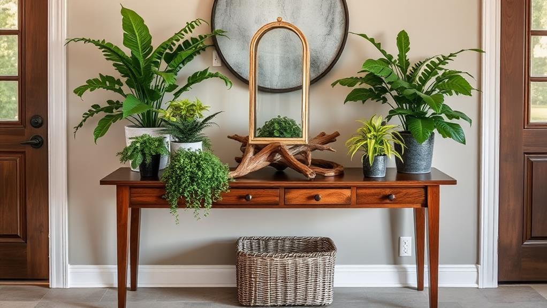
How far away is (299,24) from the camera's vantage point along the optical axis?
3.31 meters

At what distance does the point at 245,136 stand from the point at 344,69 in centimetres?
69

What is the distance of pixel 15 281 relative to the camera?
3.50 metres

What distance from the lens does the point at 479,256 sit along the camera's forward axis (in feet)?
11.4

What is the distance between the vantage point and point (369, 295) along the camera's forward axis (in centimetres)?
332

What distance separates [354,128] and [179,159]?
1105 millimetres

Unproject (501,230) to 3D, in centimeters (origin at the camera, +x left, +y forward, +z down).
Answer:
(-132, 347, 44)

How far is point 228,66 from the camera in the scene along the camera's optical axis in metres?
3.32

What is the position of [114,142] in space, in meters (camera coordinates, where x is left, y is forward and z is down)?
(0.91, 3.41, -0.06)

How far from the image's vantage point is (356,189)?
9.56ft

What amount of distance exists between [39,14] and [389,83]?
77.9 inches

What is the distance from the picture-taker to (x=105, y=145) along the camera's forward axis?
341 centimetres

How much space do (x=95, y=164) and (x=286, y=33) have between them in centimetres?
132

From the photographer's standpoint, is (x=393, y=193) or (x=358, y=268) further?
(x=358, y=268)

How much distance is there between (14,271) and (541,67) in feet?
10.7

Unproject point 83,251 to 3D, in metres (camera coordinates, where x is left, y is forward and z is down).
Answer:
(1.10, 3.46, 0.56)

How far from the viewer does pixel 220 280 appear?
3449 mm

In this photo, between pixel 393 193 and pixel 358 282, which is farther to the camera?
pixel 358 282

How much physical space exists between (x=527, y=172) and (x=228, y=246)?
1.78 meters

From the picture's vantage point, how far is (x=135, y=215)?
335 cm
